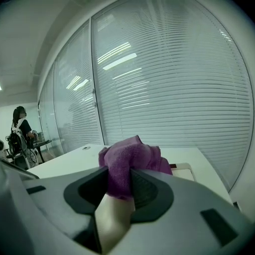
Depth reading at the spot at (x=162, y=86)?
14.0 in
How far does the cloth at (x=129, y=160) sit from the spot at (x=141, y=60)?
20.3 in
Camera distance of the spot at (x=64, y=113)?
31.0 in
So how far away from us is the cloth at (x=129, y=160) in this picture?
3.9 in
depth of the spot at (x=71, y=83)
25.0 in
